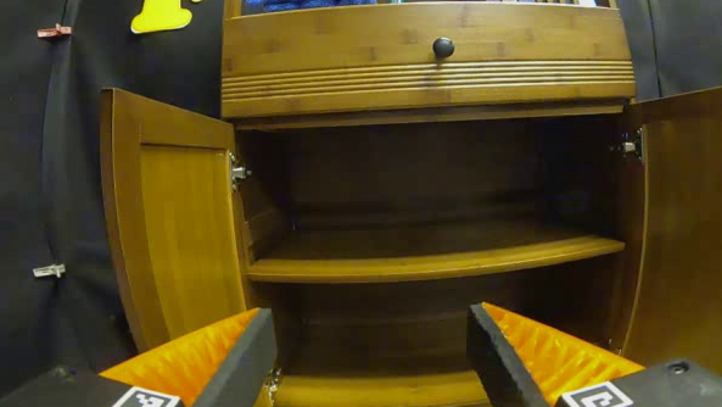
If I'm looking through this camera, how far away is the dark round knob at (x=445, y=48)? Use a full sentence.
The camera sees the dark round knob at (x=445, y=48) at a depth of 42.6 cm.
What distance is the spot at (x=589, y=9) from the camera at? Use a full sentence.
From the viewpoint of this photo, the spot at (x=589, y=9) is 41.5 cm away.
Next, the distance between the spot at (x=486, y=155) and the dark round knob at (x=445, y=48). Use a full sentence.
The distance of the spot at (x=486, y=155) from the dark round knob at (x=445, y=48) is about 44.1 cm.
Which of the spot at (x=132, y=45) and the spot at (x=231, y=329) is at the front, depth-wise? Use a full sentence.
Measured from the camera, the closer of the spot at (x=132, y=45) and the spot at (x=231, y=329) is the spot at (x=231, y=329).
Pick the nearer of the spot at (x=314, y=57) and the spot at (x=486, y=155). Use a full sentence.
Comparing how far the spot at (x=314, y=57) and the spot at (x=486, y=155) are from the camera, the nearer is the spot at (x=314, y=57).
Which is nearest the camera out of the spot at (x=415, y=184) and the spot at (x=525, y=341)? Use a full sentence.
In the comparison between the spot at (x=415, y=184) and the spot at (x=525, y=341), the closer to the camera is the spot at (x=525, y=341).
